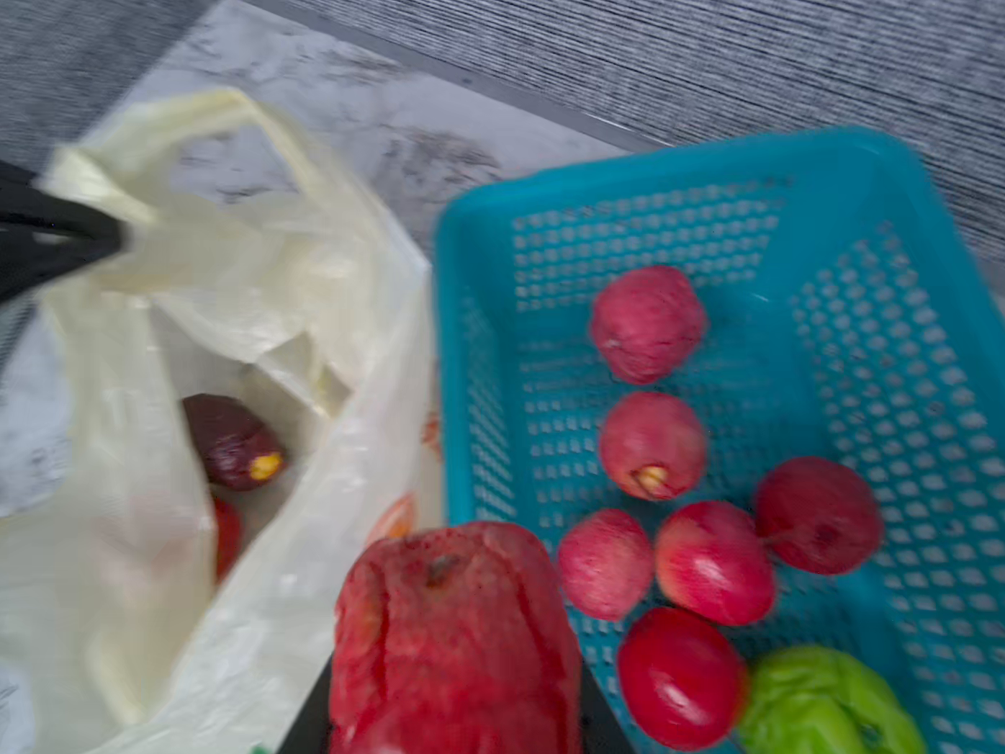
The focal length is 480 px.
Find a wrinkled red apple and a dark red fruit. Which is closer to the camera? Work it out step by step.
Wrinkled red apple: pixel (451, 660), depth: about 6.3 cm
Dark red fruit: pixel (231, 443), depth: about 32.1 cm
Comparison: 6.3 < 32.1
Closer: wrinkled red apple
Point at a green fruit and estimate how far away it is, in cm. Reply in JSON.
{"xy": [834, 734], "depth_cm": 21.3}
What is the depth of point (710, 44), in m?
0.344
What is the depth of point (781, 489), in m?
0.265
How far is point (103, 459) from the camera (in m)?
0.276
